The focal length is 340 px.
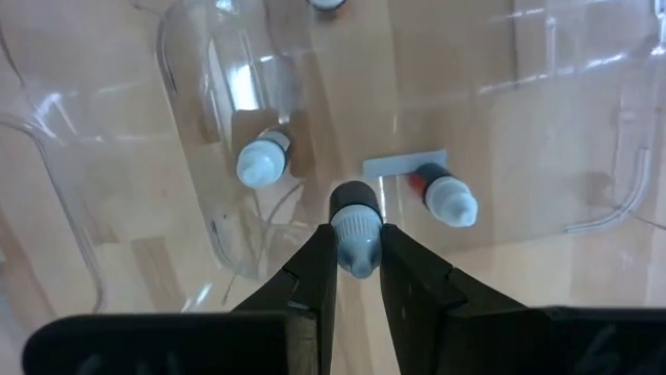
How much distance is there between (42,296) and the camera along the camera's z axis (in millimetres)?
191

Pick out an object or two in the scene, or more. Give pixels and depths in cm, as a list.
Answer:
- small bottle (356, 226): 10.3 cm

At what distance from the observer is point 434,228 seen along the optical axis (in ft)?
0.594

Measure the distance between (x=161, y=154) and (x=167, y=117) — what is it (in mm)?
19

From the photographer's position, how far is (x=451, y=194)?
5.24 inches

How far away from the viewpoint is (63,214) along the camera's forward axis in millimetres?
177

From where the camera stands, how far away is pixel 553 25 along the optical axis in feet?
0.498

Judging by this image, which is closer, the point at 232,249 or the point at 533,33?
the point at 533,33

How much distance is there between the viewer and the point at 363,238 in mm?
101

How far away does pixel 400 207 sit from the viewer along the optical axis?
17.7 cm

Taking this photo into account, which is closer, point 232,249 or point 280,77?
point 280,77

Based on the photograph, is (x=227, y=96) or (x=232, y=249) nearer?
(x=227, y=96)

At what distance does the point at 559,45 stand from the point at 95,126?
8.79 inches

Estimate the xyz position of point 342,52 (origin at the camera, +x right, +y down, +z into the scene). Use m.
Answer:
(0.005, -0.061, 0.154)

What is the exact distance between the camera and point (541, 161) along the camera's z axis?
6.71 inches

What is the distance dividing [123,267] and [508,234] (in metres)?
0.212

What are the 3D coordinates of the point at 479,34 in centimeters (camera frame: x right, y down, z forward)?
(6.7, -6.9, 15.3)

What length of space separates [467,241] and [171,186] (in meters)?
0.159
